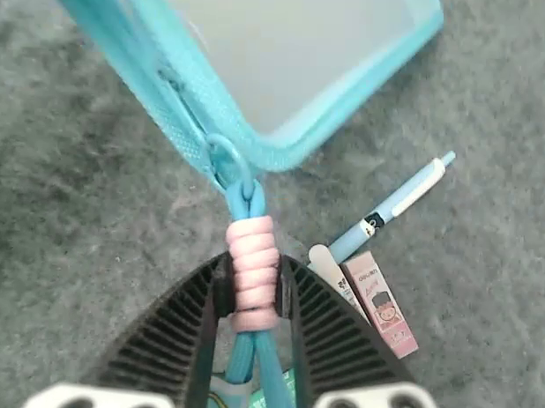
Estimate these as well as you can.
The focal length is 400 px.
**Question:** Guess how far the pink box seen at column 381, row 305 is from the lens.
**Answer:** 0.211 m

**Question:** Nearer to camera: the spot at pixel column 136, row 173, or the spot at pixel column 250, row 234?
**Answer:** The spot at pixel column 250, row 234

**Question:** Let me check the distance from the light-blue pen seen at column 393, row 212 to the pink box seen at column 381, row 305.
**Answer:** 0.052 m

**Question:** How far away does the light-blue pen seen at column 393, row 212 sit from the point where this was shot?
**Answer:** 0.223 m

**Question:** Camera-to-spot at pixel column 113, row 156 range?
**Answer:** 0.211 m

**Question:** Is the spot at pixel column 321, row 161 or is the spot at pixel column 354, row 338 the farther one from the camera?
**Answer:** The spot at pixel column 321, row 161

